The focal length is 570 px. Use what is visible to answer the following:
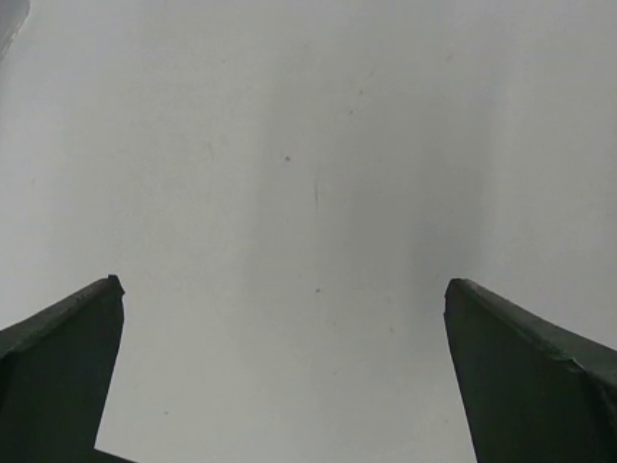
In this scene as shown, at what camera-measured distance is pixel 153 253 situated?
455mm

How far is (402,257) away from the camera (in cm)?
38.1

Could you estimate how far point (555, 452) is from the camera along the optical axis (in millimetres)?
90

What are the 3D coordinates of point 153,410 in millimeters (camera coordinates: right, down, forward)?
(-122, 140, 438)

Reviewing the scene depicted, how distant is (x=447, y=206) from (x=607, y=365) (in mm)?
291

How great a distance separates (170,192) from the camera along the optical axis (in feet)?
1.49

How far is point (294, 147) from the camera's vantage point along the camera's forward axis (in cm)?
42.0

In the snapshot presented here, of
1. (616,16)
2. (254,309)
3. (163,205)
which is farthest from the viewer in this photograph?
(163,205)

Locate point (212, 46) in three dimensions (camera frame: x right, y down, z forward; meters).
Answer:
(-0.079, -0.151, 0.457)

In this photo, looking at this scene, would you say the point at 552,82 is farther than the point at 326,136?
No

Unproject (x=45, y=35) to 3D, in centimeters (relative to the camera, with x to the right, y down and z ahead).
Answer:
(-25.4, -18.9, 53.0)

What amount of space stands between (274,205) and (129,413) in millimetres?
205

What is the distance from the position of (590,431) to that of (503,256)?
0.955 ft

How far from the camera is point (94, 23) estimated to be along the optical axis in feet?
1.67

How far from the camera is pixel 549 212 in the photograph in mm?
352

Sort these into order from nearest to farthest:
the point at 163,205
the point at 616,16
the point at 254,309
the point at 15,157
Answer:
1. the point at 616,16
2. the point at 254,309
3. the point at 163,205
4. the point at 15,157

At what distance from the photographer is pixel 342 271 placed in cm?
39.5

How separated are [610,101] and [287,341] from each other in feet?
0.85

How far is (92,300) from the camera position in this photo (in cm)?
12.5

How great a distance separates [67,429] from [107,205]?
0.39 meters

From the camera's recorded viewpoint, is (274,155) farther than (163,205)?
No

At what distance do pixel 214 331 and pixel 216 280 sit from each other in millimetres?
38

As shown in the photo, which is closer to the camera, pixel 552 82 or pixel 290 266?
pixel 552 82
